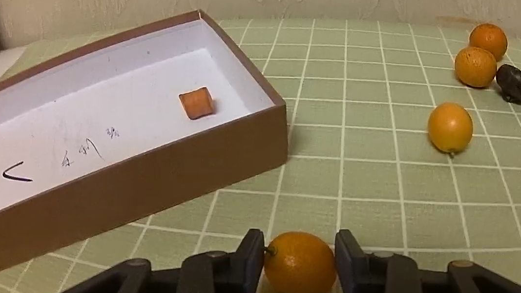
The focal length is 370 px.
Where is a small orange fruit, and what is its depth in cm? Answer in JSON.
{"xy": [449, 126], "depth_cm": 22.7}
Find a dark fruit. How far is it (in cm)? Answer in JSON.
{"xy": [514, 84], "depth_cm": 27.4}
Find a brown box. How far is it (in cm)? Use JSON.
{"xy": [86, 143], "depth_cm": 26.0}
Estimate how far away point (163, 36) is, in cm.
34.3
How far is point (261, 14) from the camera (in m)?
0.451
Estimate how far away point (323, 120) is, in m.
0.275
